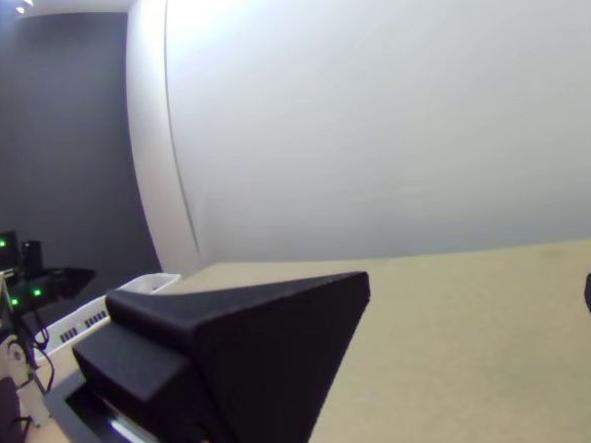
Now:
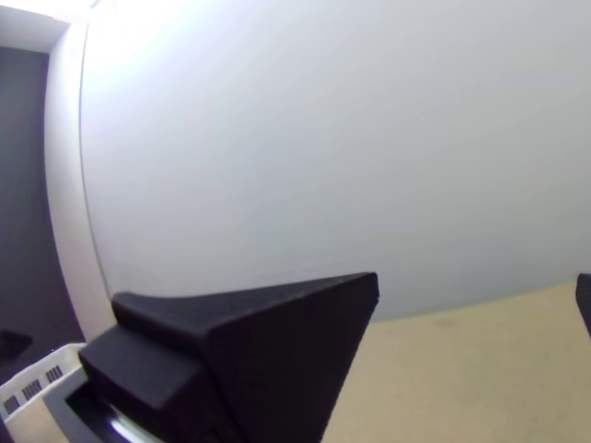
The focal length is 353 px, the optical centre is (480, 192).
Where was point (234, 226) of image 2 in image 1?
[330, 151]
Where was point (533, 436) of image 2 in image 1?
out of view
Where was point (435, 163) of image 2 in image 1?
[547, 90]
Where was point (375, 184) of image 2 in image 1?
[483, 109]
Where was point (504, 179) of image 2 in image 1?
out of view
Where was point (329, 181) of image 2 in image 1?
[434, 105]
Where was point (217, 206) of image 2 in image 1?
[313, 132]
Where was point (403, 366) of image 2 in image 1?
[502, 292]
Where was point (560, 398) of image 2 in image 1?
out of view
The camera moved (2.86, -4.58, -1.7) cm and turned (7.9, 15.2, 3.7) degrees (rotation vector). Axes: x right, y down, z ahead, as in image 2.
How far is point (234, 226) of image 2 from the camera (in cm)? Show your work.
Match in image 1: (330, 151)
Lens distortion: too large to triangulate
Depth ≈ 65.7 cm
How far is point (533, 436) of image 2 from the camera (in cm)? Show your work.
Match in image 1: out of view, so can't triangulate
Depth ≈ 25.4 cm
